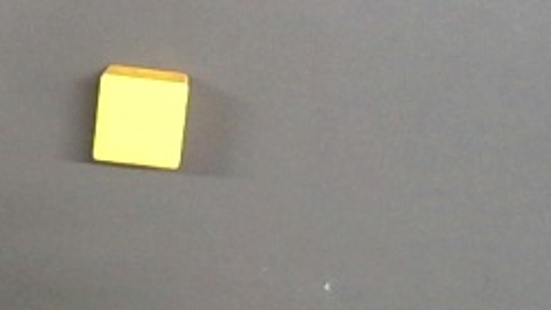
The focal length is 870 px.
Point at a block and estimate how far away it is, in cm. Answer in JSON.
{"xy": [141, 103], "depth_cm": 48.8}
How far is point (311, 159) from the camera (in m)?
0.539
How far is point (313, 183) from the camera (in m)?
0.542
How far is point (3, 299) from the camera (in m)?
0.556
